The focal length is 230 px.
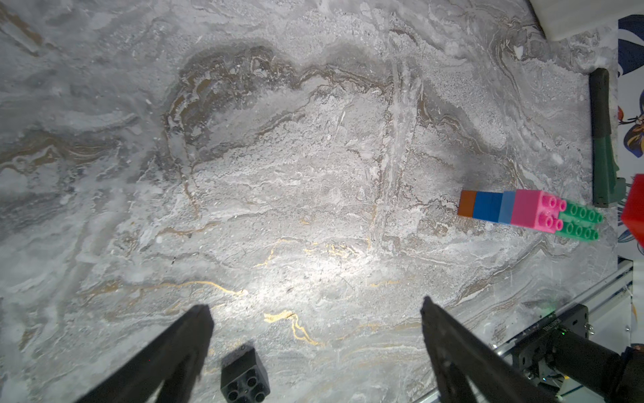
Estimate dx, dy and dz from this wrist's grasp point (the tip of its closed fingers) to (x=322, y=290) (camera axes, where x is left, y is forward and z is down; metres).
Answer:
(-0.006, 0.135, 0.044)

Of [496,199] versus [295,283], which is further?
[496,199]

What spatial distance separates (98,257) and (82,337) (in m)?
0.055

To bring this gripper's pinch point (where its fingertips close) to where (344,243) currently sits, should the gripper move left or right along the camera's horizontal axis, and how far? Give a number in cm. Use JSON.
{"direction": "right", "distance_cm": 2.9}

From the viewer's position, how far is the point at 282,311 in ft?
0.710

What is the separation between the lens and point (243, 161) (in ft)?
0.646

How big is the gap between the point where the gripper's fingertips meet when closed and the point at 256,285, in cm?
12.8

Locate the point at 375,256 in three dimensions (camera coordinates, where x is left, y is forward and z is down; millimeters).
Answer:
(-65, 251, 68)

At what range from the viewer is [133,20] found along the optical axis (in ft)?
0.541

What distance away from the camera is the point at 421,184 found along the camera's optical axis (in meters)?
0.268

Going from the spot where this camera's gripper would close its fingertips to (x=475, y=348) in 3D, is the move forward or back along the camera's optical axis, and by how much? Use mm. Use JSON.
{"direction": "back", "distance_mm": 26}

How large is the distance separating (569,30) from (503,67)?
106 mm

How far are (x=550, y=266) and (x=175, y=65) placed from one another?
0.575 m

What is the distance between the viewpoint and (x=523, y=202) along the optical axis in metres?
0.203

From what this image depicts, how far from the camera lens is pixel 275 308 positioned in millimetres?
214

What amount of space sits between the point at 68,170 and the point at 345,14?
26.0 centimetres

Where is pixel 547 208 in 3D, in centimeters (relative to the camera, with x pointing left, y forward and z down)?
(-19.9, 19.4, 1.4)

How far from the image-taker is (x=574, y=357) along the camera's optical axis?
342 millimetres

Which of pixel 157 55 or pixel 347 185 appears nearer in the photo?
pixel 157 55

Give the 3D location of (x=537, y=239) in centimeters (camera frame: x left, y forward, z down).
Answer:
(-34.9, 35.6, 7.2)

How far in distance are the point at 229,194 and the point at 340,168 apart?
0.354 ft

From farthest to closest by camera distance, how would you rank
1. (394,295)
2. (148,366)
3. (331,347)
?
(394,295) → (331,347) → (148,366)

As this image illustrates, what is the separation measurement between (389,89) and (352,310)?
22.8 centimetres

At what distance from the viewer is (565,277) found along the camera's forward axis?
0.391 metres

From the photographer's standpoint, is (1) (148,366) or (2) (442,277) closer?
(1) (148,366)

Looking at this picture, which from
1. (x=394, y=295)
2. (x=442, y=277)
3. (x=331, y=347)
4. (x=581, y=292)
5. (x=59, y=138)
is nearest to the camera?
(x=59, y=138)

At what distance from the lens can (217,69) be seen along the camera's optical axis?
186 millimetres
